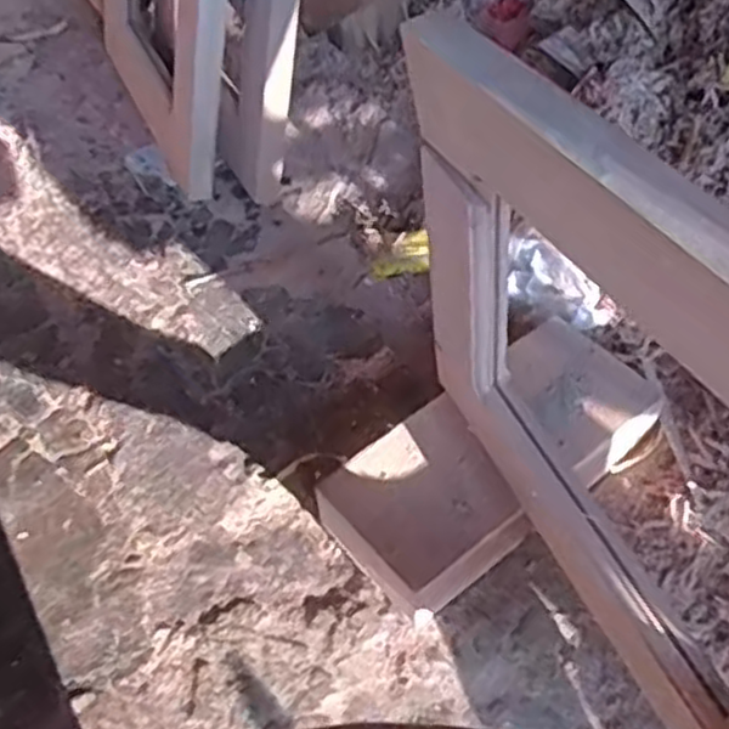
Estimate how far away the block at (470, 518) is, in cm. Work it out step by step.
Opposite edges: (358, 566), (615, 357)
Real size ≈ 27.0 cm
Size in pixels = √((615 − 358)² + (566 − 357)²) = 331 px
Focal length ≈ 880 px
Distance = focal length × real size / size in pixels = 880 × 27.0 / 331 = 71.8 cm
